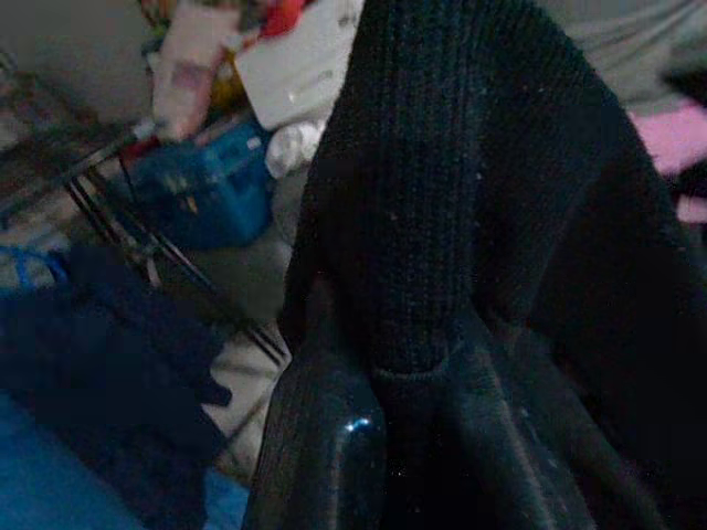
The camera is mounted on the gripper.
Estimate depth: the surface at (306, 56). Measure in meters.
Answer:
approx. 1.017 m
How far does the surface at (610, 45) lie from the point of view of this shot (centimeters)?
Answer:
approx. 99.0 cm
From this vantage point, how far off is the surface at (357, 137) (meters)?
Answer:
approx. 0.063 m
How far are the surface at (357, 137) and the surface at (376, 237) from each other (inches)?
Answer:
approx. 0.6 in
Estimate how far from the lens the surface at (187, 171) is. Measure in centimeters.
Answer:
approx. 106.8 cm
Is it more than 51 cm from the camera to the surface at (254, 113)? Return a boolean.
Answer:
true
